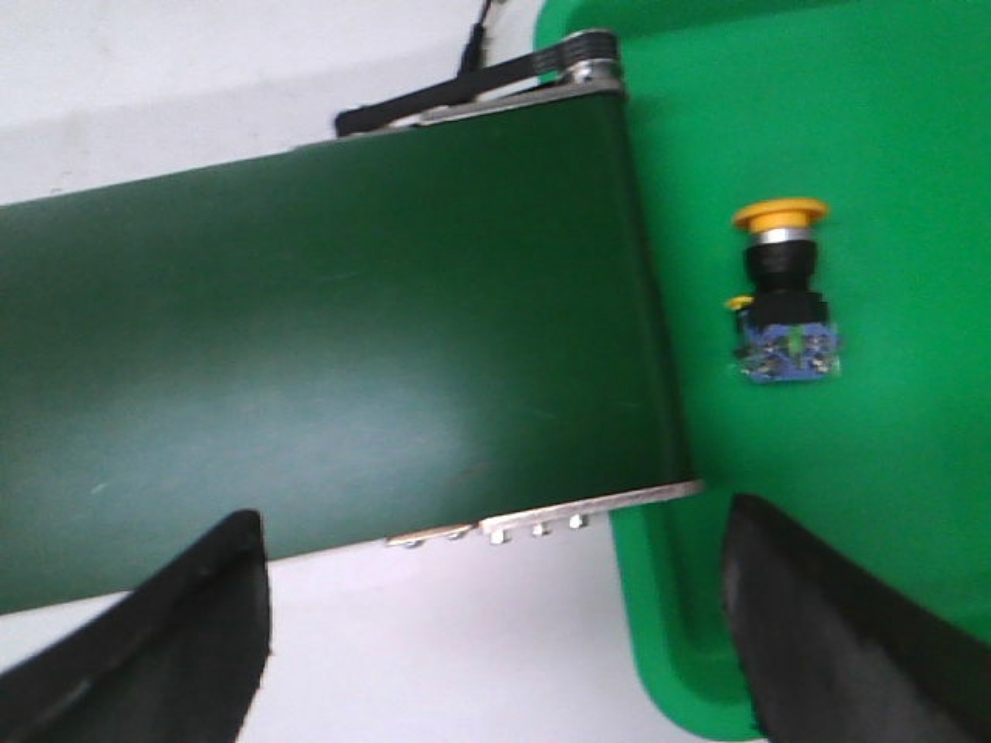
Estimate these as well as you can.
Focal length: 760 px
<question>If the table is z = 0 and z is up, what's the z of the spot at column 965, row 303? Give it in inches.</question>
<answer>0.0</answer>
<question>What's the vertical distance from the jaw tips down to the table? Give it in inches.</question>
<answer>8.7</answer>
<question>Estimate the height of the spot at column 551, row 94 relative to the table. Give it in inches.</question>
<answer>2.7</answer>
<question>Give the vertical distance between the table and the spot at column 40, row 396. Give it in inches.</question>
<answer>2.8</answer>
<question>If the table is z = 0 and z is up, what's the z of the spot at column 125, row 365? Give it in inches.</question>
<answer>2.7</answer>
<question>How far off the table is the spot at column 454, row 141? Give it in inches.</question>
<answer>2.7</answer>
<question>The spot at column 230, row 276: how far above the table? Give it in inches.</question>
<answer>2.7</answer>
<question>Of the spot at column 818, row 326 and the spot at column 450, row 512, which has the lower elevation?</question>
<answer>spot at column 818, row 326</answer>
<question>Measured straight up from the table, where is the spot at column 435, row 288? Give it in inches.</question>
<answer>2.7</answer>
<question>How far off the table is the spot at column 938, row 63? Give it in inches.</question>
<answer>0.0</answer>
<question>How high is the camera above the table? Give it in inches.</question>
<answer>13.5</answer>
